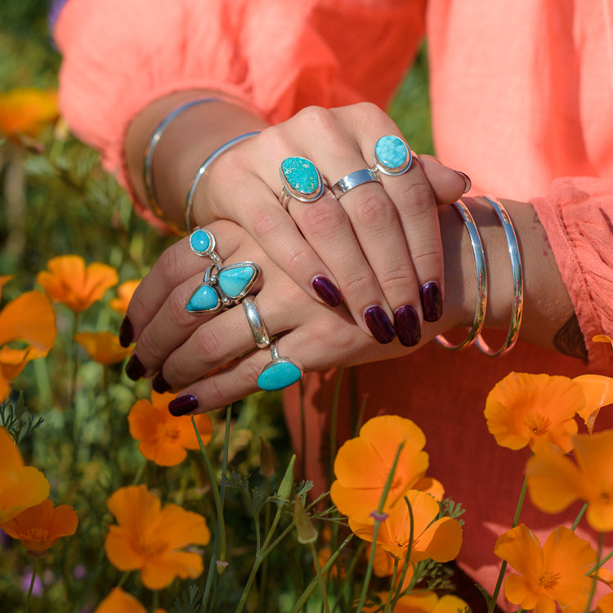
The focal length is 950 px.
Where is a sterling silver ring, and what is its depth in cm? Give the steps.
Pixel: (354, 181)
Edges: (332, 191), (375, 172)
Apparent size = √((375 − 332)² + (191 − 172)²) = 47 px
True size ≈ 1.9 cm
Distance = focal length × true size ÷ apparent size = 950 × 1.9 ÷ 47 = 38.4 cm
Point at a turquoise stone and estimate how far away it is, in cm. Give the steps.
Pixel: (279, 375)
Edges: (257, 383), (298, 368)
Apparent size = √((298 − 257)² + (383 − 368)²) = 44 px
True size ≈ 1.8 cm
Distance = focal length × true size ÷ apparent size = 950 × 1.8 ÷ 44 = 38.9 cm
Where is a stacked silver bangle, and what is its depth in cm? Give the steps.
Pixel: (482, 283)
Edges: (490, 355), (492, 196)
Apparent size = √((492 − 490)² + (355 − 196)²) = 159 px
True size ≈ 6.8 cm
Distance = focal length × true size ÷ apparent size = 950 × 6.8 ÷ 159 = 40.6 cm
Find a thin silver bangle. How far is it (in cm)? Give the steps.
Pixel: (516, 284)
Edges: (503, 205), (507, 351)
Apparent size = √((507 − 503)² + (351 − 205)²) = 146 px
True size ≈ 6.2 cm
Distance = focal length × true size ÷ apparent size = 950 × 6.2 ÷ 146 = 40.3 cm
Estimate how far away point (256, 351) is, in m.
0.397
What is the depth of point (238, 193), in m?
0.394
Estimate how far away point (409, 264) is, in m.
0.376
